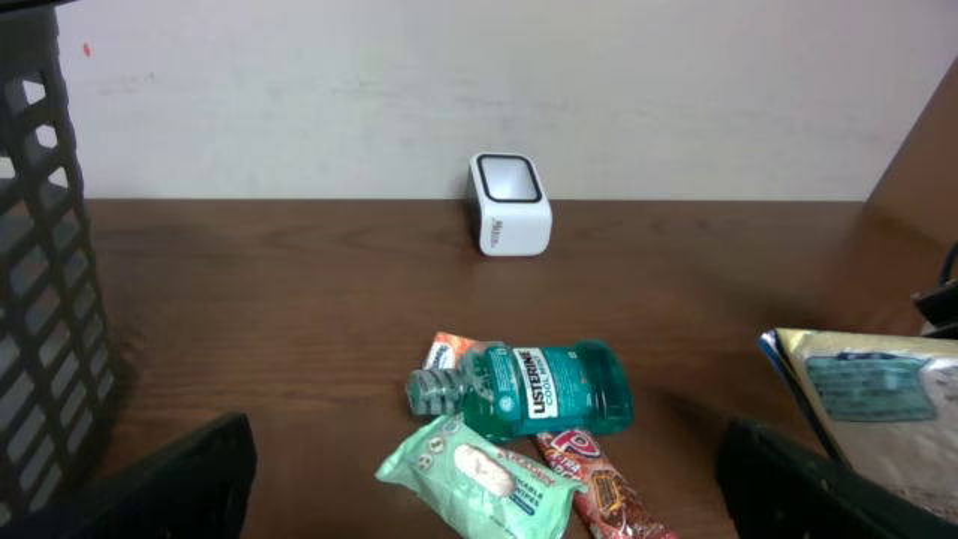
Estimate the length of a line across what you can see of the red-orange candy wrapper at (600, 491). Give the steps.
Real span ≈ 4.0 cm
Edges: (579, 511), (620, 475)
Span in pixels = √((620 − 579)² + (511 − 475)²) = 55 px
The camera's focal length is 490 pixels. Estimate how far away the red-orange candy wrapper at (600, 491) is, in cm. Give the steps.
Depth = focal length × real span / span in pixels = 490 × 4.0 / 55 = 35.6 cm
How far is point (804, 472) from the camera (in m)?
0.071
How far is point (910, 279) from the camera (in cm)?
69.9
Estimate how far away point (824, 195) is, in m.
0.882
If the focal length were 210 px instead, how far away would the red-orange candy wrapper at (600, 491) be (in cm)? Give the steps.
Depth = focal length × real span / span in pixels = 210 × 4.0 / 55 = 15.3 cm
